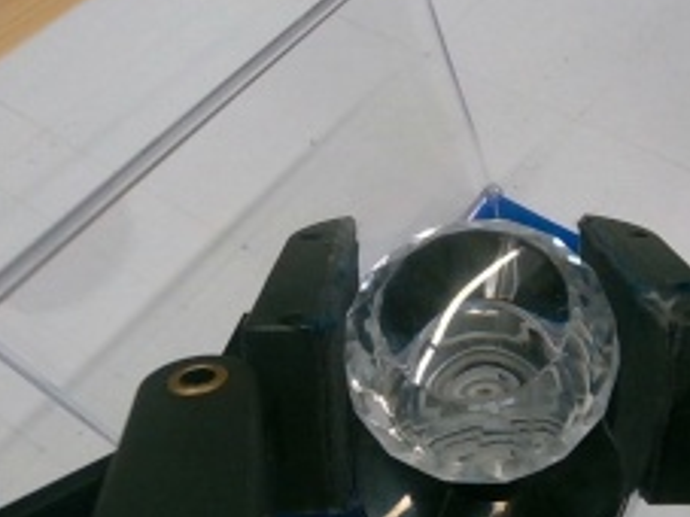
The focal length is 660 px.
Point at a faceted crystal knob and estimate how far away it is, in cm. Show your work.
Position in the image: (481, 339)
Endpoints: (480, 223), (480, 482)
Apparent span = 482 - 223 = 259 px
Actual span ≈ 3.7 cm
Distance from the camera = focal length · actual span / apparent span = 660 · 3.7 / 259 = 9.4 cm
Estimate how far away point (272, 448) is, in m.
0.08
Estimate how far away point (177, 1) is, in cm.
29.9
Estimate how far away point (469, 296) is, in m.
0.10
